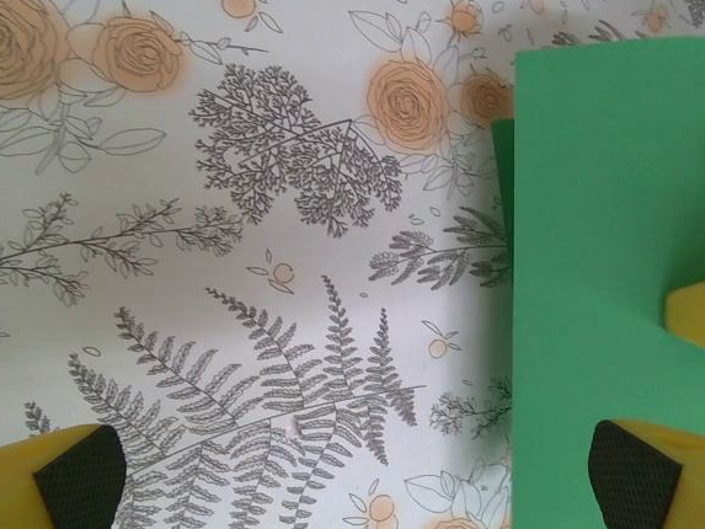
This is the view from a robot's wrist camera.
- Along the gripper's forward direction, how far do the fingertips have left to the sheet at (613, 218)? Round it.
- Roughly 10 centimeters.
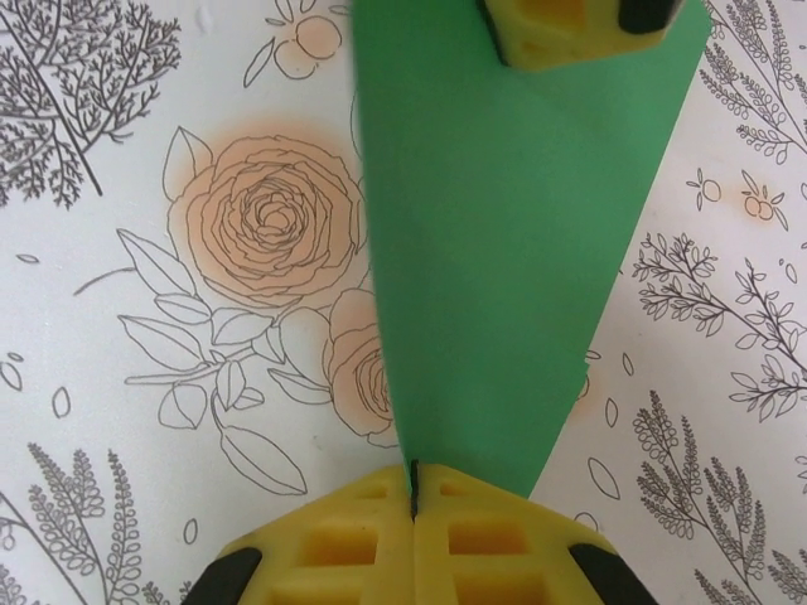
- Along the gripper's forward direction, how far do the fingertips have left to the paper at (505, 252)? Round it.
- Roughly 4 centimeters.
